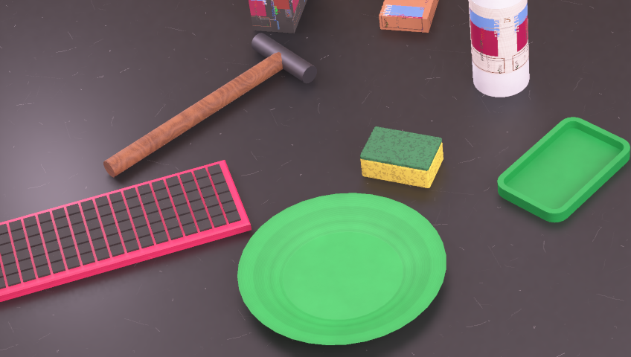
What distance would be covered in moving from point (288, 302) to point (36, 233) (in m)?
0.353

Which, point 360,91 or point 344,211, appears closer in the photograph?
point 344,211

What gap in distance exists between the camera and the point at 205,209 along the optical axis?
2.242 meters

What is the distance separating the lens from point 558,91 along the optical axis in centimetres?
235.7

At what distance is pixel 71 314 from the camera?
2.151 meters

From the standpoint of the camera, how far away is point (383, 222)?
7.205ft

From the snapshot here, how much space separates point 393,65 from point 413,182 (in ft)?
0.813

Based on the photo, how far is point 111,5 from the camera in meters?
2.603

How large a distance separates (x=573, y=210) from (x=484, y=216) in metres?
0.111

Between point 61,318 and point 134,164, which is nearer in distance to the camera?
point 61,318

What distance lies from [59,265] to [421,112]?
0.528 m

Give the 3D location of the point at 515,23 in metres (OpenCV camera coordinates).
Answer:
(0.259, -0.201, 2.282)

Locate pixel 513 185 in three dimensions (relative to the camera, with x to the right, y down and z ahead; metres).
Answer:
(0.251, 0.009, 2.231)

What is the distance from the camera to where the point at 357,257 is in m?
2.165

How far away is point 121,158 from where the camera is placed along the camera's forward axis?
2315mm

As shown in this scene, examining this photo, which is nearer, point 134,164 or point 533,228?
point 533,228

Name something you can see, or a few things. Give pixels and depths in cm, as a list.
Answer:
- keyboard (119, 229): 223.2 cm
- sponge (402, 157): 224.0 cm

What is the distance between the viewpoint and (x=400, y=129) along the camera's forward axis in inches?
91.92
